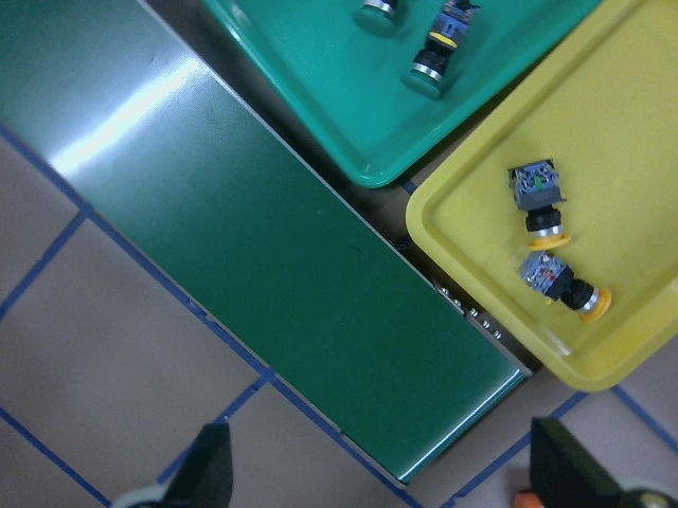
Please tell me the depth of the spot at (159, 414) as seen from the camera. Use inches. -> ~20.8 in
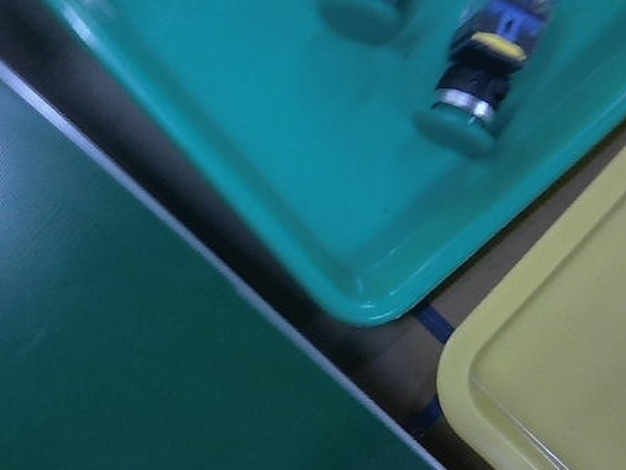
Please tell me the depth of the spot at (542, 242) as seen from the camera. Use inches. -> ~11.9 in
